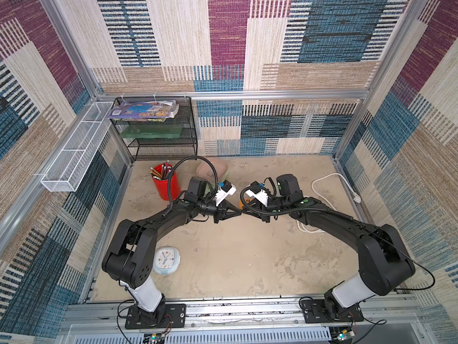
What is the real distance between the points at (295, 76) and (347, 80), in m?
0.230
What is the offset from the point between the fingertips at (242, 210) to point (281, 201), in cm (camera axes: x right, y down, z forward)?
13.2, -4.1, -6.9
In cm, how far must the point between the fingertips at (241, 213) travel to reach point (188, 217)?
22.4
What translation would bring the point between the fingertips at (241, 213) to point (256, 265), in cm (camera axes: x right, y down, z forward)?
6.6, 21.6, 4.4
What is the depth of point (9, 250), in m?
0.571
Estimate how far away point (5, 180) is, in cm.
56.1
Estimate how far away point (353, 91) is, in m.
0.959
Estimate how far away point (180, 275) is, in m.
0.841
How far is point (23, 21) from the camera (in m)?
0.620
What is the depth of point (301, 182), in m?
1.124
